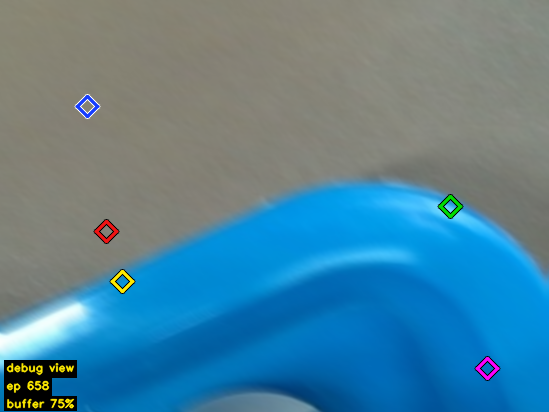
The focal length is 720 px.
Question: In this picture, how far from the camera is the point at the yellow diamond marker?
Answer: About 0.125 m

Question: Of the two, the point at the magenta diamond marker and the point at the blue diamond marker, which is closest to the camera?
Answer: The point at the magenta diamond marker

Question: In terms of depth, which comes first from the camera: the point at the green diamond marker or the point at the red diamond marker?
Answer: The point at the green diamond marker

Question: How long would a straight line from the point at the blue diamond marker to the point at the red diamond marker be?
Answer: About 0.028 m

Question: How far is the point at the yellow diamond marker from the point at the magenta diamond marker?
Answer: About 0.066 m

